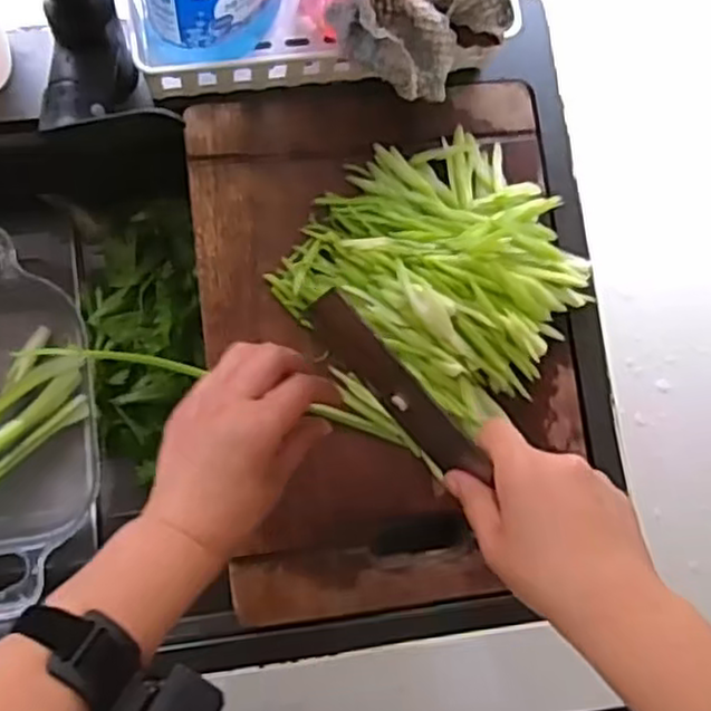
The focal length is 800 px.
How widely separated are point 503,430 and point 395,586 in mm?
156

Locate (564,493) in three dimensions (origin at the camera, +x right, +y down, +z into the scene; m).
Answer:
(0.110, 0.072, 0.440)

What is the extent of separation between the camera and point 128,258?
69.6 cm

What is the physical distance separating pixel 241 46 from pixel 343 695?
45.9cm

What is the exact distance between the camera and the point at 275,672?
1.817ft

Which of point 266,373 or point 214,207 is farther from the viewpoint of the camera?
point 214,207

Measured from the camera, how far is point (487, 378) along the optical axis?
578mm

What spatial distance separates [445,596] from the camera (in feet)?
1.82

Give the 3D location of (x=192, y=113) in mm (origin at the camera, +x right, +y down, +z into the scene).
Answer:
(-116, -174, 553)

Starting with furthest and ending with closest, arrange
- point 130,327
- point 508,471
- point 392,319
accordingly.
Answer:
1. point 130,327
2. point 392,319
3. point 508,471

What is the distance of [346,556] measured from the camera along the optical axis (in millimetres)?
565

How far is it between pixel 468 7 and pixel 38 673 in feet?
1.45

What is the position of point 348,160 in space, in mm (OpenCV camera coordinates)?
(-5, -142, 567)

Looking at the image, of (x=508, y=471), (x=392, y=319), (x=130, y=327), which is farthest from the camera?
(x=130, y=327)

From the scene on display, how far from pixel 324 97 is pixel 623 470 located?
0.35 m

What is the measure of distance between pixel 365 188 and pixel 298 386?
168 mm

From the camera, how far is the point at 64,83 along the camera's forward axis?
47.0 cm

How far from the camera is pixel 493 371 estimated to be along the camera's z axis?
56.5 centimetres

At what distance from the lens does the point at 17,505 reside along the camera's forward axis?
0.71m

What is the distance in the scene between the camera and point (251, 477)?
0.46 meters

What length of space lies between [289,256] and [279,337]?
0.06 m

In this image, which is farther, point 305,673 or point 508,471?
point 305,673

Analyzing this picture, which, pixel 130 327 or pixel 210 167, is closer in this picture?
pixel 210 167
